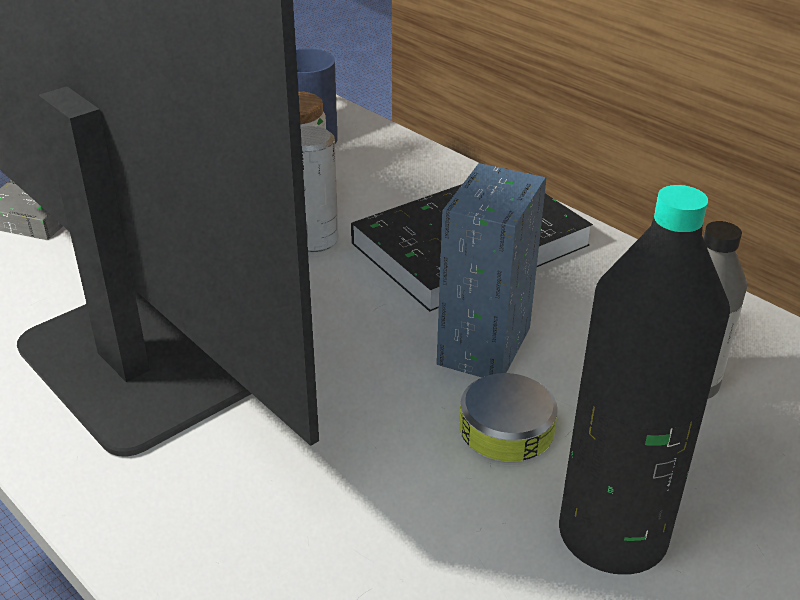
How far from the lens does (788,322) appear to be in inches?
39.87

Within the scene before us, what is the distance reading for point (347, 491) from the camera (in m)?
0.825

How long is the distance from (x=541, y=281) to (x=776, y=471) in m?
0.326

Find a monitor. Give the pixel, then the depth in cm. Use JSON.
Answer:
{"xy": [165, 207], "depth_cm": 75.1}

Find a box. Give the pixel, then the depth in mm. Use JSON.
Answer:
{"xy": [488, 269], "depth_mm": 865}

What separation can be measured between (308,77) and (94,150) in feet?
1.622

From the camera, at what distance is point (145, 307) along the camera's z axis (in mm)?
1009

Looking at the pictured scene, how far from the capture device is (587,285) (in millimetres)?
1062

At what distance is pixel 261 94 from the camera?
1.893ft

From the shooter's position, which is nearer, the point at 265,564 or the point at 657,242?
the point at 657,242

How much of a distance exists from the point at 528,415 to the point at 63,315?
483mm

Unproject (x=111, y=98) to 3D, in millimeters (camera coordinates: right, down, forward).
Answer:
(-219, -153, 746)

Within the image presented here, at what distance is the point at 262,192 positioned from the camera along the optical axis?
24.57 inches

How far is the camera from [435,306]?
1.026 m

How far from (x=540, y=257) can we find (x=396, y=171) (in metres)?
0.262

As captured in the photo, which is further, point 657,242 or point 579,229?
point 579,229

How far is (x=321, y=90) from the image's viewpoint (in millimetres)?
1250

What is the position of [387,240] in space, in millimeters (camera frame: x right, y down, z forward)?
(-14, -65, 1078)

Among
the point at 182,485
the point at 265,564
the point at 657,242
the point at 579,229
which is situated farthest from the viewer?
the point at 579,229
